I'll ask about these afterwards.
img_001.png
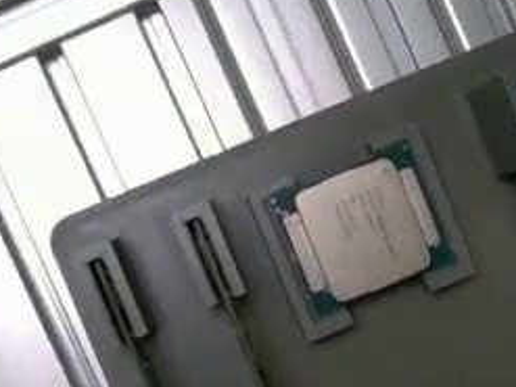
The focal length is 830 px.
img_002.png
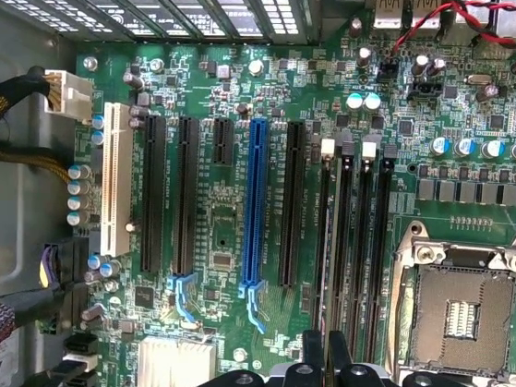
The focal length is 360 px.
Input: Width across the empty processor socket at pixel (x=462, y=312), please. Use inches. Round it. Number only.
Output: 2
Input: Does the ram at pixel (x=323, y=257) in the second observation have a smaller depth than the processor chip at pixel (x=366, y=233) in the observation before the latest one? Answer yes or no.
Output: Yes
